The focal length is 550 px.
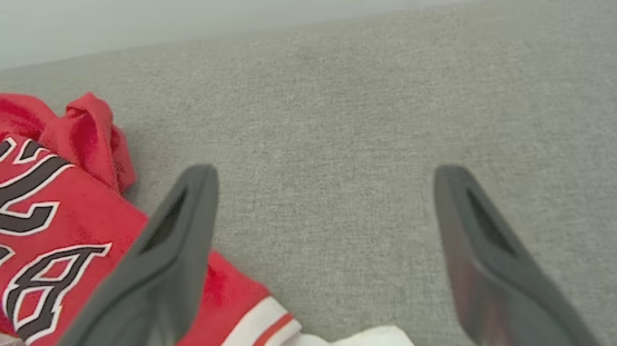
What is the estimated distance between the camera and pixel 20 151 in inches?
12.04

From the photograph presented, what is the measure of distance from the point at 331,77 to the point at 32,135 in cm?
19.6

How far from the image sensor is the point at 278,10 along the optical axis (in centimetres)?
64.8

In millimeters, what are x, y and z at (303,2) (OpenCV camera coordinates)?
(-7, -204, 639)

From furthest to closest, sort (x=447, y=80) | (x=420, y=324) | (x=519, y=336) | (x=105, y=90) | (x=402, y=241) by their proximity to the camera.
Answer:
(x=105, y=90), (x=447, y=80), (x=402, y=241), (x=420, y=324), (x=519, y=336)

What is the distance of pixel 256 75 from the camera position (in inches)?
15.51

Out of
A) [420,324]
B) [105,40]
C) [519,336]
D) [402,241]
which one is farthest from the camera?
[105,40]

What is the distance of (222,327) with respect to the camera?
0.661 ft

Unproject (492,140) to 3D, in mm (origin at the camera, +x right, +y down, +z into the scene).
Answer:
(99, -18, 291)

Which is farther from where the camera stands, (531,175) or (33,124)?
(33,124)

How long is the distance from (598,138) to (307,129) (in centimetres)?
16.0

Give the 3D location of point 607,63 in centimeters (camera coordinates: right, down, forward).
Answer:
(18.2, -6.7, 32.4)

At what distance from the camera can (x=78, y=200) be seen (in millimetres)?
275

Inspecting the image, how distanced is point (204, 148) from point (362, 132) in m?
0.098

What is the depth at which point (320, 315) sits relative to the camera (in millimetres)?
236

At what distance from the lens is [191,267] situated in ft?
0.288

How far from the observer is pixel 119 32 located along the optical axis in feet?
2.281

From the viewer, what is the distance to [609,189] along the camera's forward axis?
25.5 cm

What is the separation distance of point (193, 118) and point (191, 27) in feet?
1.160

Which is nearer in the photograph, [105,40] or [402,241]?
[402,241]

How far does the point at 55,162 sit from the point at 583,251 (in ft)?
0.866

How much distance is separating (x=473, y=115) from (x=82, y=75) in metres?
0.328

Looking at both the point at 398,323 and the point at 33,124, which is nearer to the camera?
the point at 398,323
